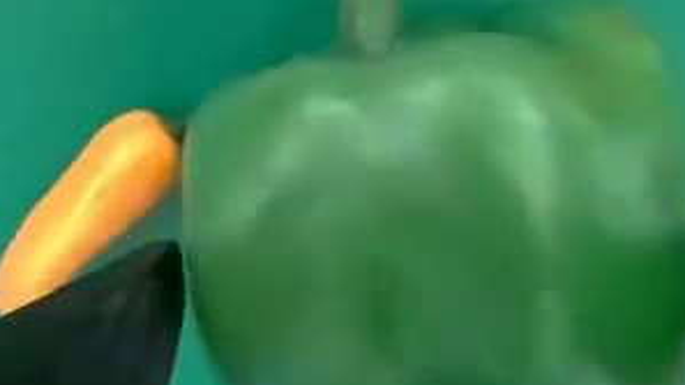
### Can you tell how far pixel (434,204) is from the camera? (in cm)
9.3

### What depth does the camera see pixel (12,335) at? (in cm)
7.7

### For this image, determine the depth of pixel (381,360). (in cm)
9.8

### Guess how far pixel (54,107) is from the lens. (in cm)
15.6

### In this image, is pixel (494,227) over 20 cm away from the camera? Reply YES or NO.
NO

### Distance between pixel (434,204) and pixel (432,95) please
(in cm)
1.3

